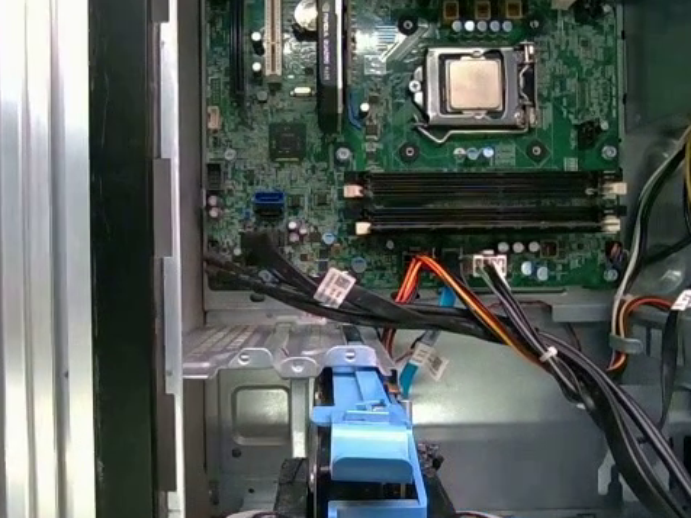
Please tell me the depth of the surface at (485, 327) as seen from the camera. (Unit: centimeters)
28.9 centimetres
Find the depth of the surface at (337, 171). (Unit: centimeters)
33.3 centimetres
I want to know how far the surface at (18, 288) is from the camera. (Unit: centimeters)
34.6 centimetres
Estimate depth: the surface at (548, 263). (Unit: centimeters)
34.0 centimetres
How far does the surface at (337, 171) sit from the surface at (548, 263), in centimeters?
13.4 centimetres
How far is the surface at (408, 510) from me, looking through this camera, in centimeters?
11.8 centimetres
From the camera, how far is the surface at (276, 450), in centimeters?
35.1 centimetres
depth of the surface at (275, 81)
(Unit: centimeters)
33.0 centimetres
